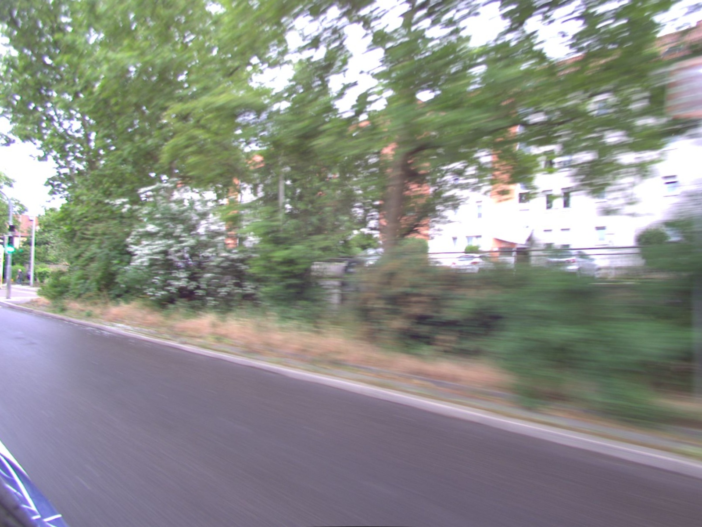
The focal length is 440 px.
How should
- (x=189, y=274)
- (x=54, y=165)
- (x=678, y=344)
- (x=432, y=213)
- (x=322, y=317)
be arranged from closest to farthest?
(x=678, y=344) < (x=322, y=317) < (x=189, y=274) < (x=432, y=213) < (x=54, y=165)

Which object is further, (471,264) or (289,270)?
(289,270)

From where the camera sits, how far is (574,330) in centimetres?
442

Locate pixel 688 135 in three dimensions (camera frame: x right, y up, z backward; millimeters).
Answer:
(4109, 1510, -5197)

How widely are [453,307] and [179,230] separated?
7.53 m

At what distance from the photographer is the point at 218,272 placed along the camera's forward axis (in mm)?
10561

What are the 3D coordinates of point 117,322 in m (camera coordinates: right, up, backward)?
(-6.22, -1.52, -11.90)

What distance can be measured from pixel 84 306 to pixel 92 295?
0.98 m

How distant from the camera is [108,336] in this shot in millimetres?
10954

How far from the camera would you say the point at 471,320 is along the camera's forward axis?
5.65 meters

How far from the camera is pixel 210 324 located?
28.8 ft

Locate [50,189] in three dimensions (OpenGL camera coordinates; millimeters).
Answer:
(-12857, 3095, -19118)

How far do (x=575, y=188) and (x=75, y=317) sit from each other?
14.5m

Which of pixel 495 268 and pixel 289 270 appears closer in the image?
pixel 495 268

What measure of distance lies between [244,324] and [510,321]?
16.8 feet

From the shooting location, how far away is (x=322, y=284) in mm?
8384

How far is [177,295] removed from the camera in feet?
35.8

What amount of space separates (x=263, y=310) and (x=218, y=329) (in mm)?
1679

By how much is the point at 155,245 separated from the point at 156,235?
497 millimetres

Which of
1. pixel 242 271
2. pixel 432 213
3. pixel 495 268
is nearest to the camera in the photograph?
pixel 495 268

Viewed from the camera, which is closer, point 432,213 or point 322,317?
point 322,317

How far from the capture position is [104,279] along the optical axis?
14.0m

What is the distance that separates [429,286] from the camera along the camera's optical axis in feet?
19.0
